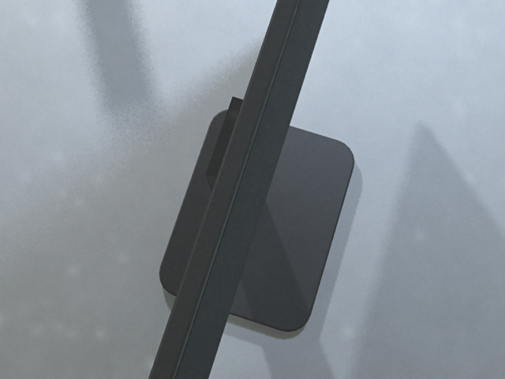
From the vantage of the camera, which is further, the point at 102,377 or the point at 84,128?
the point at 84,128

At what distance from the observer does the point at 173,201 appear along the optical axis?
649mm

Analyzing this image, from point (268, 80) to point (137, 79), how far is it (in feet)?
1.595

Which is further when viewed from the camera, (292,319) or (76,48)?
(76,48)

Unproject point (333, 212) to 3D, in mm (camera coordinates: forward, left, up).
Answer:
(636, -89, -26)

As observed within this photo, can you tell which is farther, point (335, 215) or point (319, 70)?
point (319, 70)

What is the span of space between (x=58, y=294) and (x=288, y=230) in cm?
25.9

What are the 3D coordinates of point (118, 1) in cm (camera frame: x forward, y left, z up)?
(69.9, 16.1, 22.7)

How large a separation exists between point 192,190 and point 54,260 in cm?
17.0

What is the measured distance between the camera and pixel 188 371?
25.4 cm

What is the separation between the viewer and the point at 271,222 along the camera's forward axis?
2.080 ft

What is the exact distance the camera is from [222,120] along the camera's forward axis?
2.158 feet

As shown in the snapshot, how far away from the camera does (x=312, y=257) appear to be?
0.626m

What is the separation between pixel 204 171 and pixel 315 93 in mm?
159

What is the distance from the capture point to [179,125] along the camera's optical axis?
0.667 m

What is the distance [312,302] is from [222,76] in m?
0.278

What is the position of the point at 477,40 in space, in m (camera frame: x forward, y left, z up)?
(0.689, -0.268, 0.177)

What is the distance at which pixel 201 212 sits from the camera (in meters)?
0.636

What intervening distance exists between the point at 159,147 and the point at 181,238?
0.111 meters

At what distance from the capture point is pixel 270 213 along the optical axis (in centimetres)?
63.6

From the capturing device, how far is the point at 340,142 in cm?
65.3
